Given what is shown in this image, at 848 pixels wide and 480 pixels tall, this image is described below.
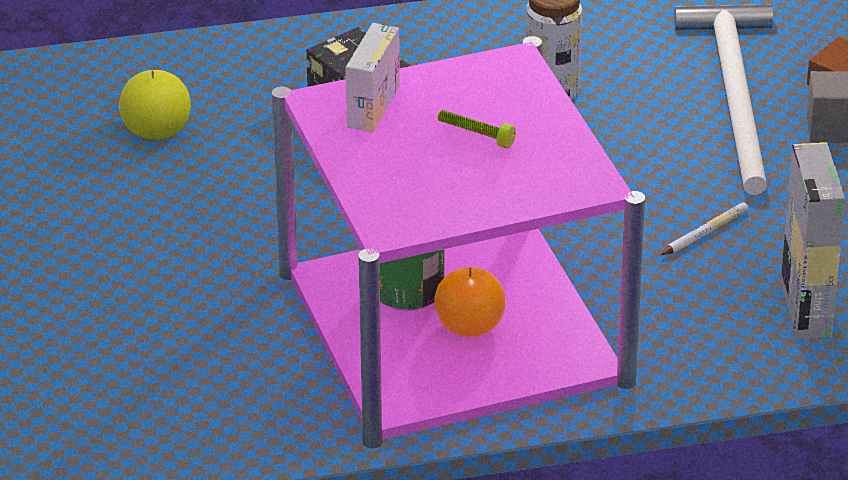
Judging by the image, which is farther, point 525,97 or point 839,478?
point 839,478

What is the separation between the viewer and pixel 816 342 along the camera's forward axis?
3.144 m

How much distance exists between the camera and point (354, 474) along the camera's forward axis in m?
2.997

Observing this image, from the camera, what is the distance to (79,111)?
3.461 m

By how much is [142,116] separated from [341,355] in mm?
423

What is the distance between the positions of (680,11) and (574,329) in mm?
566

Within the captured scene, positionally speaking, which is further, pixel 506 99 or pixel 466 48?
pixel 466 48

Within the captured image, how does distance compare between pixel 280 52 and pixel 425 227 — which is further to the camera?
pixel 280 52

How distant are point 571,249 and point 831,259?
30.5 cm

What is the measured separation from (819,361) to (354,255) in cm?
49.1

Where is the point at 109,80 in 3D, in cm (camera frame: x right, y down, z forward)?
(-35.1, -17.8, 350.8)

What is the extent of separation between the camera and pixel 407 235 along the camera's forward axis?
291.0 cm

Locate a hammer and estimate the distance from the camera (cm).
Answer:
(734,75), 346.6 cm

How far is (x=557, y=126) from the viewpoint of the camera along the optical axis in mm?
3045

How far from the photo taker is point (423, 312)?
316.4 centimetres

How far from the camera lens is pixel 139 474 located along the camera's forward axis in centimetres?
299.4

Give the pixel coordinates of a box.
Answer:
(812, 240)

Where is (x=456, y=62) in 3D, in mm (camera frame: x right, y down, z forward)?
(32, -177, 3131)

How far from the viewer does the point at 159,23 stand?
5271mm
